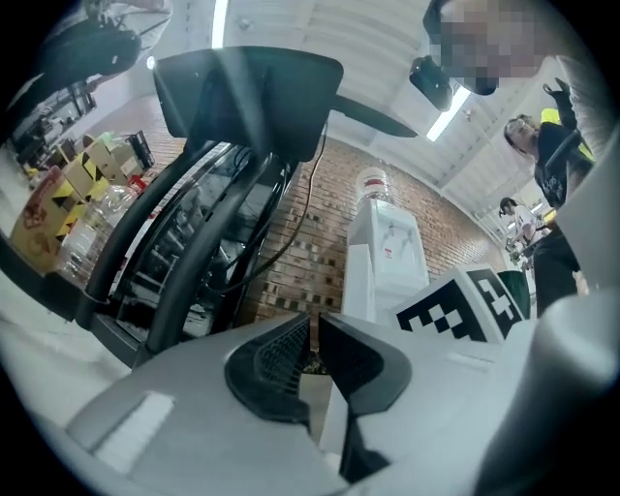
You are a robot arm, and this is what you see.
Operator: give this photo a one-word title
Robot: workshop
Operator: distance camera the dispenser at column 393, row 241
A rough figure will do. Use a full sentence.
Robot: From the viewpoint of this photo, the dispenser at column 393, row 241 is 61 cm away.
Operator: Can you see whether the spot at pixel column 276, row 115 or the spot at pixel column 367, row 223 is farther from the camera? Use a full sentence.
Robot: Looking at the spot at pixel column 276, row 115 and the spot at pixel column 367, row 223, the one further back is the spot at pixel column 367, row 223.
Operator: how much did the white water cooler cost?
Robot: i can't tell its price from a photo.
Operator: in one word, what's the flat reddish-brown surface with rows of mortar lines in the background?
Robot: wall
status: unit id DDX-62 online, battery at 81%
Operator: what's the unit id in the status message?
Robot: it's DDX-62
